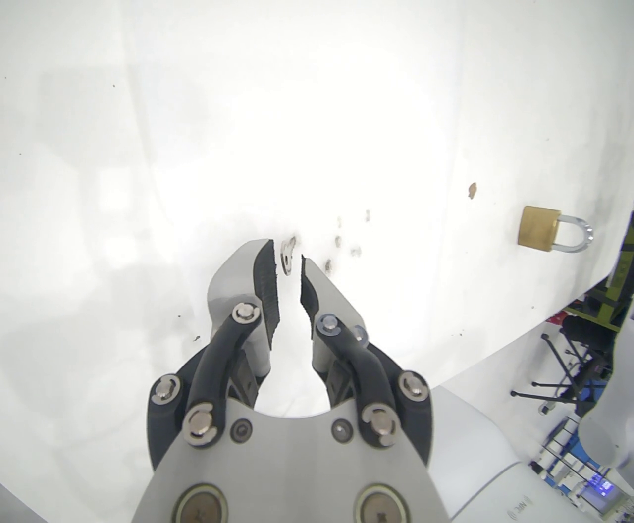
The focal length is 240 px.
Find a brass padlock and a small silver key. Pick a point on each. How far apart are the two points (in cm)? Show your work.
Brass padlock: at (540, 229), depth ≈ 23.7 cm
Small silver key: at (288, 254), depth ≈ 15.5 cm
Gap in the image plane ≈ 26.6 cm
Depth gap = 23.7 - 15.5 = 8.2 cm
Total distance = √(gap in the image plane² + depth gap²) = √(26.6² + 8.2²) = 27.8 cm
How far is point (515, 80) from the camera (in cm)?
18.6
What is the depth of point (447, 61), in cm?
15.6
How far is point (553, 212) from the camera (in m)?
0.226
